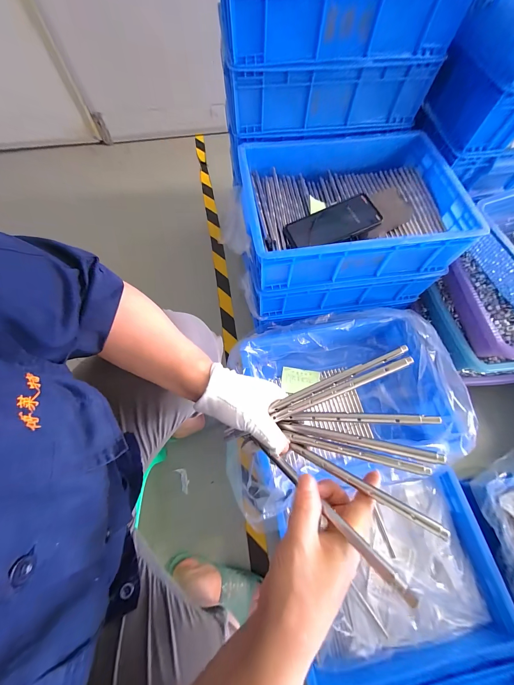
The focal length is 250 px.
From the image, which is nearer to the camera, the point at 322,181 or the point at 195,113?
the point at 322,181

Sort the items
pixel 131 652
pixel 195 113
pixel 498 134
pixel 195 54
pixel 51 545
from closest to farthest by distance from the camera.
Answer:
pixel 51 545, pixel 131 652, pixel 498 134, pixel 195 54, pixel 195 113

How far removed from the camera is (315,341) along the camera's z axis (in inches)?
22.87

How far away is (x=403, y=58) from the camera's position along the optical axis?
17.69 inches

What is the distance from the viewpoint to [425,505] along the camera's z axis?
0.564 meters

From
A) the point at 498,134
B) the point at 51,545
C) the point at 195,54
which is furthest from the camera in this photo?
the point at 195,54

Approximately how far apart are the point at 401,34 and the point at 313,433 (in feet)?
2.161

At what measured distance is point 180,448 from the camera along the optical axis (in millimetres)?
664

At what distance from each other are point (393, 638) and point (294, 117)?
3.494 ft

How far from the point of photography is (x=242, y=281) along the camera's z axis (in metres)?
0.616

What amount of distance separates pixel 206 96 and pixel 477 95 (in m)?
1.124

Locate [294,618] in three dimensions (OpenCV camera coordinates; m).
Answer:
(0.024, 0.179, 0.162)

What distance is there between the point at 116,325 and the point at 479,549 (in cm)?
78.4

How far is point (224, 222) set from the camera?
1.335 meters

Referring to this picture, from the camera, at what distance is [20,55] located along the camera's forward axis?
1.009 m

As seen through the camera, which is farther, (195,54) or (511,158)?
(195,54)

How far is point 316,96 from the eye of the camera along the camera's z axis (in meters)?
0.492

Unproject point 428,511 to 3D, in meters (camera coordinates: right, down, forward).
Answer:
(0.382, 0.377, 0.558)

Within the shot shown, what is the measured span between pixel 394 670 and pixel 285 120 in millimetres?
1073

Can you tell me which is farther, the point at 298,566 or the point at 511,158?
the point at 511,158

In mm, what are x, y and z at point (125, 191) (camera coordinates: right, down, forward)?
(-718, -826, 1370)

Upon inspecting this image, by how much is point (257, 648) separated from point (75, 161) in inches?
72.96

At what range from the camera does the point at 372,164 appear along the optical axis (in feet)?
1.864
